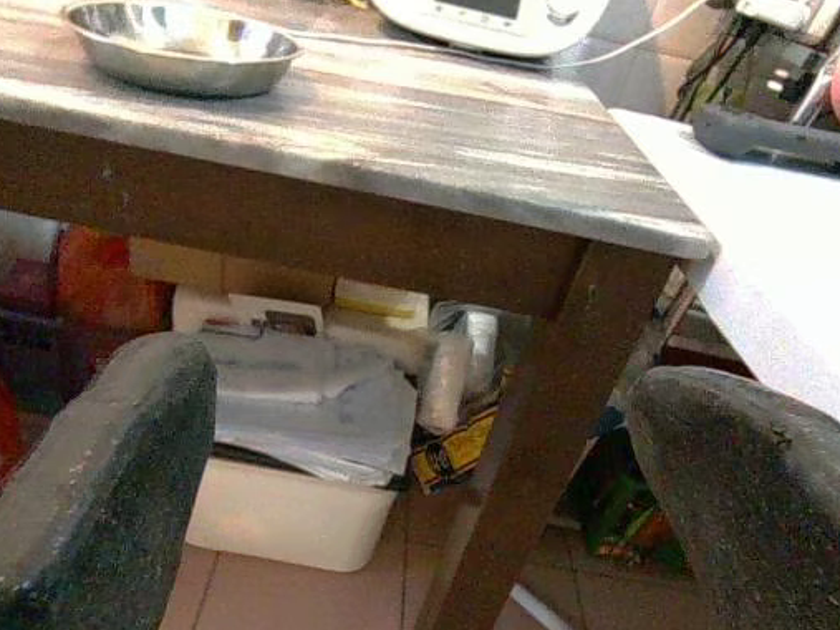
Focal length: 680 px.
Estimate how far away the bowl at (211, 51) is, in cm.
41.3
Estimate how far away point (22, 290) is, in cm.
104.0
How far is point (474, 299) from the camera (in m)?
0.488
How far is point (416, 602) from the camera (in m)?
0.999
